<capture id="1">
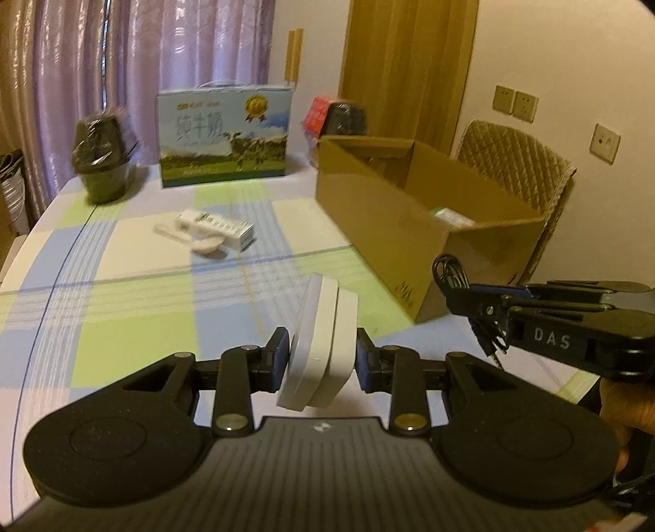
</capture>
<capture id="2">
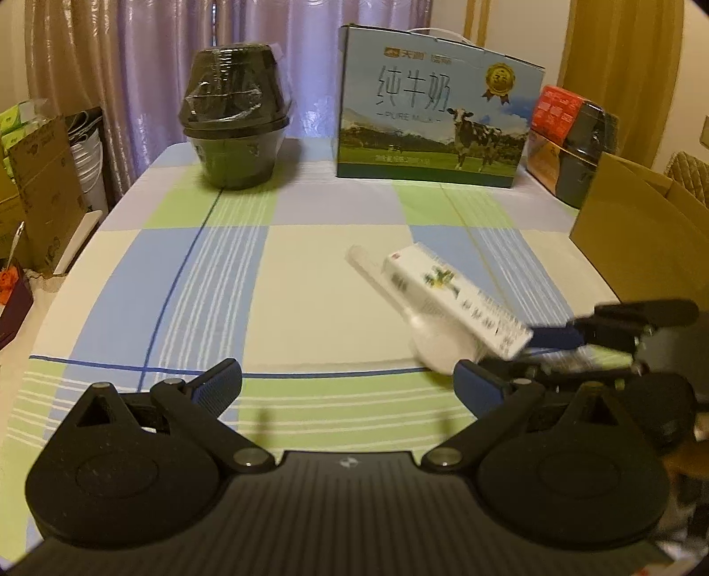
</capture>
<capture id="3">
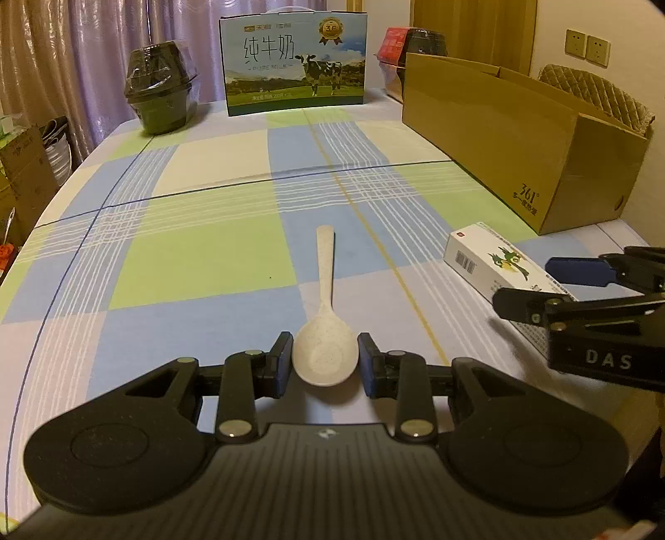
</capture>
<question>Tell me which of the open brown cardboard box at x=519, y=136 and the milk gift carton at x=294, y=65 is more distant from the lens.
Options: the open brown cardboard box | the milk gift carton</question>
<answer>the milk gift carton</answer>
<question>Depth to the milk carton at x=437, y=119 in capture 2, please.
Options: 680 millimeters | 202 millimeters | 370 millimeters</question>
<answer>370 millimeters</answer>
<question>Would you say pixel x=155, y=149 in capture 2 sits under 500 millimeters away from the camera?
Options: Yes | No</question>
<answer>No</answer>
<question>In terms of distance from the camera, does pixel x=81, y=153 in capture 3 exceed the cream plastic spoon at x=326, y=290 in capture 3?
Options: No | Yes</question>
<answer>Yes</answer>
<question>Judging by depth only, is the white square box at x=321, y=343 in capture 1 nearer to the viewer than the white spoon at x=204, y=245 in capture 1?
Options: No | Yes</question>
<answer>Yes</answer>
